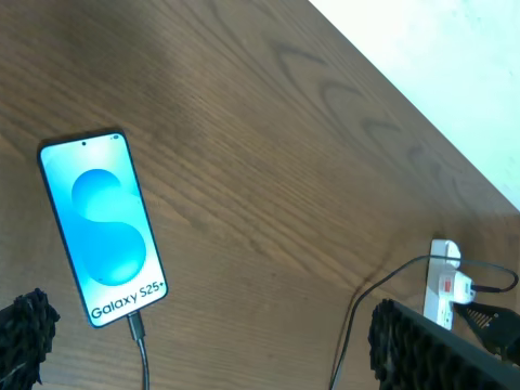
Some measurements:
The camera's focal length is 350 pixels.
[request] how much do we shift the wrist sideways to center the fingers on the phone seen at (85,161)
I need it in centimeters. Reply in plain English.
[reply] The left/right gap between the gripper fingers and the phone seen at (85,161) measures 10.6 cm to the left.
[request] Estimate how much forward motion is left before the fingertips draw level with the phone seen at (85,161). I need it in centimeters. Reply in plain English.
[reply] Counting only the direction the gripper points, the phone seen at (85,161) is ahead of the jaw tips by 20.6 cm.
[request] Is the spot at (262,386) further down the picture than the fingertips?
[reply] Yes.
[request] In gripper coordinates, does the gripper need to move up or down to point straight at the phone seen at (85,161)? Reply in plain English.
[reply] In the tool frame, pointing straight at the phone seen at (85,161) requires the gripper to move down.
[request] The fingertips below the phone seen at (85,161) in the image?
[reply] Yes.
